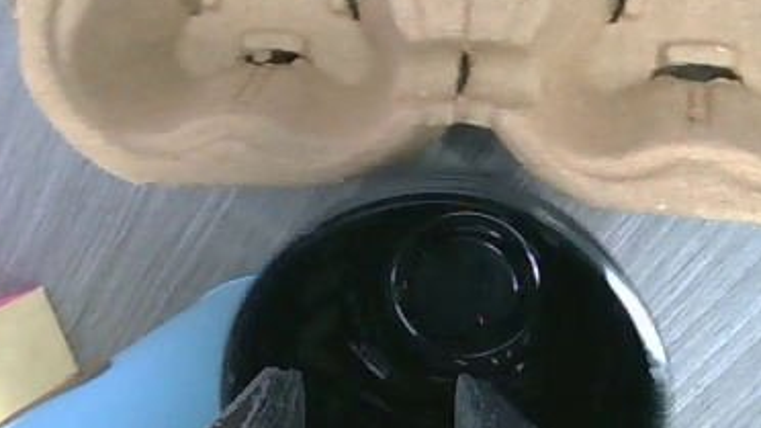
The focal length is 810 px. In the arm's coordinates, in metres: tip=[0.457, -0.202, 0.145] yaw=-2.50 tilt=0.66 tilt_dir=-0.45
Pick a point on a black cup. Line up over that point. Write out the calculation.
Black cup: at (422, 289)
Where the gripper would land: (453, 296)
Error right in the image ≈ -0.007 m
Error up in the image ≈ 0.002 m
Image right, in the arm's axes = (cos(yaw), sin(yaw)) = (cos(-2.50), sin(-2.50)) = (-0.801, -0.598)
Image up, in the arm's axes = (-sin(yaw), cos(yaw)) = (0.598, -0.801)
Move = error right · image right + error up · image up = -0.007 · (-0.801, -0.598) + 0.002 · (0.598, -0.801) = (0.007, 0.003) m
New position = tip + move = (0.457, -0.202) + (0.007, 0.003) = (0.464, -0.199) m
Distance to move = √(0.007² + 0.003²) = 0.008 m
Lined up to begin with (within 0.02 m)? 0.008 < 0.02, so yes
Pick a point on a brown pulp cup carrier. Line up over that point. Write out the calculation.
Brown pulp cup carrier: at (712, 3)
Where the gripper would land: (453, 296)
Error right in the image ≈ 0.054 m
Error up in the image ≈ 0.071 m
Image right, in the arm's axes = (cos(yaw), sin(yaw)) = (cos(-2.50), sin(-2.50)) = (-0.801, -0.598)
Image up, in the arm's axes = (-sin(yaw), cos(yaw)) = (0.598, -0.801)
Move = error right · image right + error up · image up = 0.054 · (-0.801, -0.598) + 0.071 · (0.598, -0.801) = (-0.001, -0.089) m
New position = tip + move = (0.457, -0.202) + (-0.001, -0.089) = (0.456, -0.291) m
Distance to move = √((-0.001)² + (-0.089)²) = 0.089 m
Lined up to begin with (within 0.02 m)? 0.089 ≥ 0.02, so no
